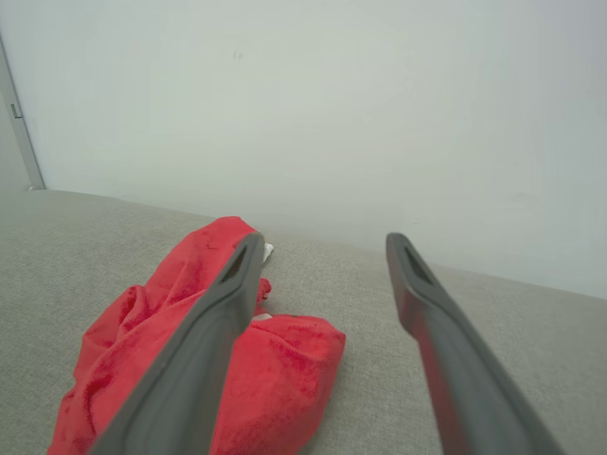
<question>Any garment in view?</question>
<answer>Yes</answer>
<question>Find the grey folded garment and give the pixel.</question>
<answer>No grey folded garment in view, so I can't say.</answer>
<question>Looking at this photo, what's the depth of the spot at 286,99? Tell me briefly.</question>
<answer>The depth is 57.3 cm.</answer>
